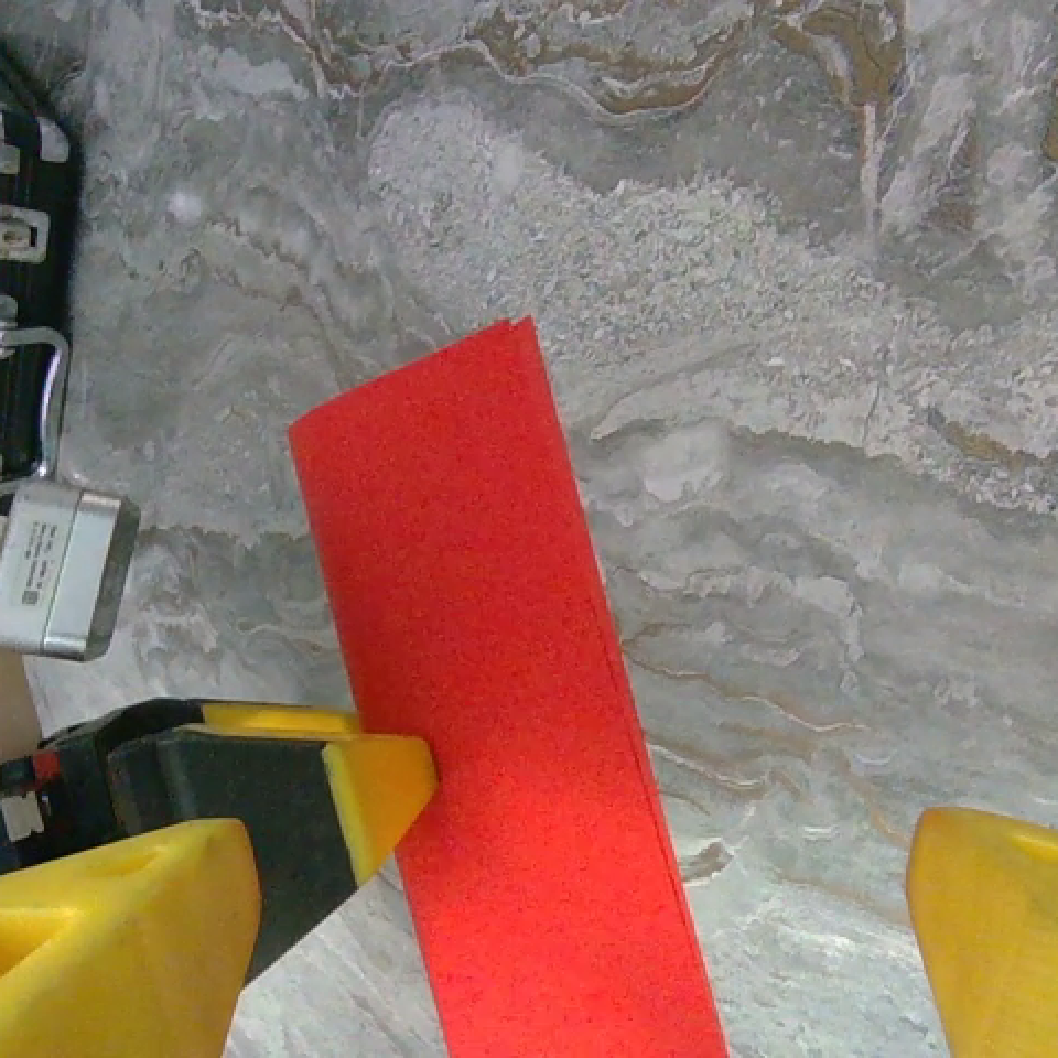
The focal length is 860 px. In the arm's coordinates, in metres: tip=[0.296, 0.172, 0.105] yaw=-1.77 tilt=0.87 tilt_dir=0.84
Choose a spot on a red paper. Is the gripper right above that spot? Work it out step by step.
Red paper: pixel (479, 649)
Where the gripper would land: (931, 702)
Offset right in the picture ~ -0.120 m
Offset up in the picture ~ -0.003 m
Picture right, in the arm's axes = (cos(yaw), sin(yaw)) = (cos(-1.77), sin(-1.77)) = (-0.198, -0.980)
Picture up, in the arm's axes = (-sin(yaw), cos(yaw)) = (0.980, -0.198)
Move = offset right * picture right + offset up * picture up = -0.120 * (-0.198, -0.980) + (-0.003) * (0.980, -0.198) = (0.021, 0.118) m
Goal = tip + move = (0.296, 0.172) + (0.021, 0.118) = (0.317, 0.290) m
Length of the move = sqrt(0.021**2 + 0.118**2) = 0.120 m
Lined up (within 0.02 m)? 0.120 >= 0.02, so no
